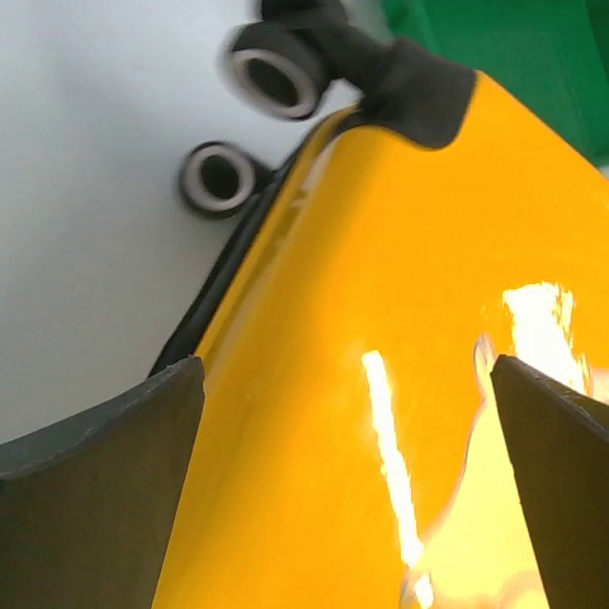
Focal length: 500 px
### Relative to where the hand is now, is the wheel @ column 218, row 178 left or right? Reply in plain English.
Left for the wheel @ column 218, row 178.

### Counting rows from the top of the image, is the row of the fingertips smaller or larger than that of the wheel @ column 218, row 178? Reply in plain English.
The row number is larger for the fingertips.

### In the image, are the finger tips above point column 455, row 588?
Yes.

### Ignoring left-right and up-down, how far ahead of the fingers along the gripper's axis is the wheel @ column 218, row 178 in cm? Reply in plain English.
About 24 centimetres, forward only.

